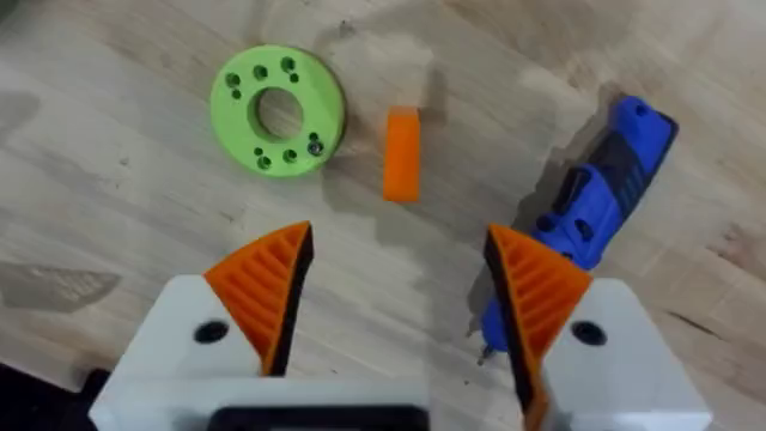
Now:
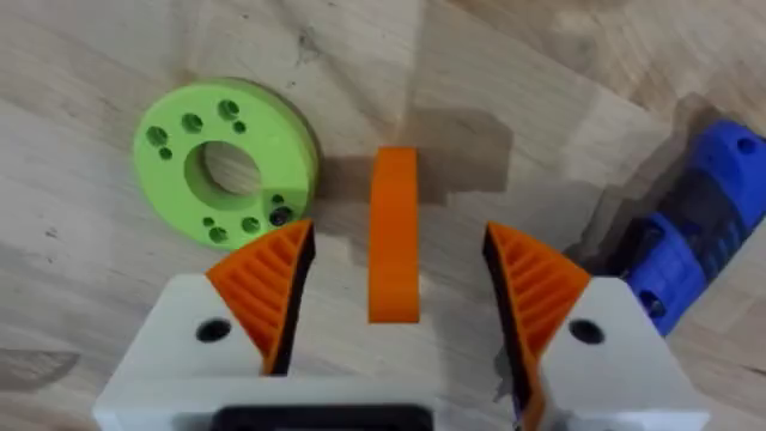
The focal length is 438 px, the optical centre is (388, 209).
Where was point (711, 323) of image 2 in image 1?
[634, 269]
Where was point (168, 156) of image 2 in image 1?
[237, 96]
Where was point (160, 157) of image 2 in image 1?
[232, 97]
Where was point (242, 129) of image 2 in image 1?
[295, 80]
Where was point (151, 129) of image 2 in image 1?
[229, 75]
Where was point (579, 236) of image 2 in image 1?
[534, 187]
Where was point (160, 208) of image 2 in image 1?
[224, 138]
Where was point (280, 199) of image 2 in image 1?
[315, 136]
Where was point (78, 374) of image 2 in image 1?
[115, 296]
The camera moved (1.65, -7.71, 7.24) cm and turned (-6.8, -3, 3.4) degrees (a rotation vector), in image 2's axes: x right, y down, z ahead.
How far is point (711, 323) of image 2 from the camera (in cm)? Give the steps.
Match in image 1: (634, 269)
Lens distortion: small
Without the rotation = (634, 269) rotated by (6.8, 3, -3.4) degrees = (665, 202)
Parallax in y = 202 - 323 = -121 px
Pixels from centre = 202 - 209 = -7 px
Depth = (focal length · move down - pixels from centre · move ahead) / parallax = (438 · (-7.71) - (-7) · 7.24) / (-121) = (-3376.98 - (-50.68)) / (-121) = -3326.3 / (-121) = 27.5 cm
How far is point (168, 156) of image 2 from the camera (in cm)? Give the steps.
Match in image 1: (237, 96)
Lens distortion: small
Without the rotation = (237, 96) rotated by (6.8, 3, -3.4) degrees = (249, 50)
Parallax in y = 50 - 156 = -106 px
Pixels from centre = 50 - 209 = -159 px
Depth = (focal length · move down - pixels from centre · move ahead) / parallax = (438 · (-7.71) - (-159) · 7.24) / (-106) = (-3376.98 - (-1151.16)) / (-106) = -2225.82 / (-106) = 21.0 cm
